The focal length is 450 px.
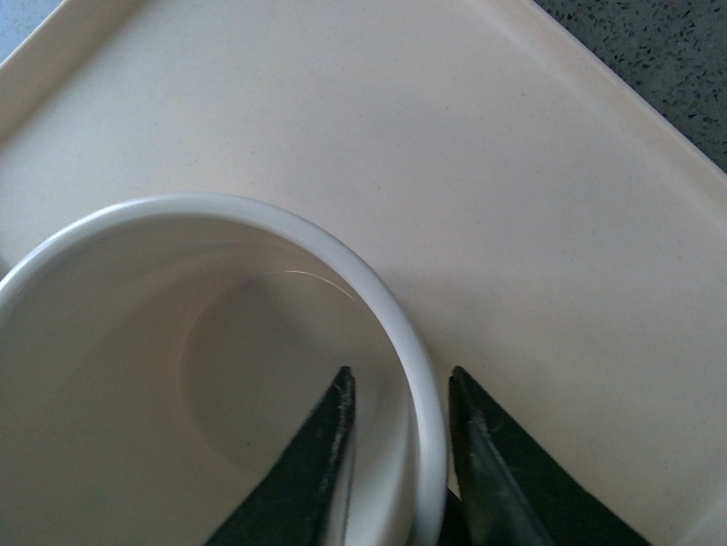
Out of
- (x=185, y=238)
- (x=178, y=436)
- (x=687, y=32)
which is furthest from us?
(x=687, y=32)

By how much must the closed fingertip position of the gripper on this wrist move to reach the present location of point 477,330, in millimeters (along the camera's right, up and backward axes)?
(34, 3, -66)

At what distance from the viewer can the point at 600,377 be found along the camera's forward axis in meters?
0.163

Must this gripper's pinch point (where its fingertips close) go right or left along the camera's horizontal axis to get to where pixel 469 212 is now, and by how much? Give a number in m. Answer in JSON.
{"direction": "right", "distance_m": 0.032}

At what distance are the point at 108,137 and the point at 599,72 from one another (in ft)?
0.619

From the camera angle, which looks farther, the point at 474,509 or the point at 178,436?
the point at 178,436

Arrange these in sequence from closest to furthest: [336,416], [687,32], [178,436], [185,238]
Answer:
[336,416]
[185,238]
[178,436]
[687,32]

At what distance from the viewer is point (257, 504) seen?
0.061 metres

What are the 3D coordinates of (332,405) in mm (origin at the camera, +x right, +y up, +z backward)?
(-6, -23, -83)

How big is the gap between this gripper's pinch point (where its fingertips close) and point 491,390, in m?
0.077

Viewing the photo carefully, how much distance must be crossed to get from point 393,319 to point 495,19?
0.488 ft

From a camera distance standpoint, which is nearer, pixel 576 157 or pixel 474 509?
pixel 474 509

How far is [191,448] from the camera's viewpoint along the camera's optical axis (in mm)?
153

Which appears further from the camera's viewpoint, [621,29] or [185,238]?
[621,29]

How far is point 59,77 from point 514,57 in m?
0.180

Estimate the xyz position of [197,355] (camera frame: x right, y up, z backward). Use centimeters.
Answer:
(-6.1, -2.8, -16.5)

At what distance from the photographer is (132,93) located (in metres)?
0.179

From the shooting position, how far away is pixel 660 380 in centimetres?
16.2

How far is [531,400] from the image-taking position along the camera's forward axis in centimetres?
16.3

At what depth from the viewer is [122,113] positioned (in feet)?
0.585

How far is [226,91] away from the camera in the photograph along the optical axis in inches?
6.97

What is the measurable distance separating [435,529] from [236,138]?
5.98 inches

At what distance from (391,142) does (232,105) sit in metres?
0.064

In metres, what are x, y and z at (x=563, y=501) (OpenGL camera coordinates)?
(0.028, -0.031, -0.063)

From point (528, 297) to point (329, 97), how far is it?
0.107 meters

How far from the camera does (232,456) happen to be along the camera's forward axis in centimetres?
16.0

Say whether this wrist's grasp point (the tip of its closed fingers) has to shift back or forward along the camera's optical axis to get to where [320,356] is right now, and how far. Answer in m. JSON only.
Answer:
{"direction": "forward", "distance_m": 0.066}
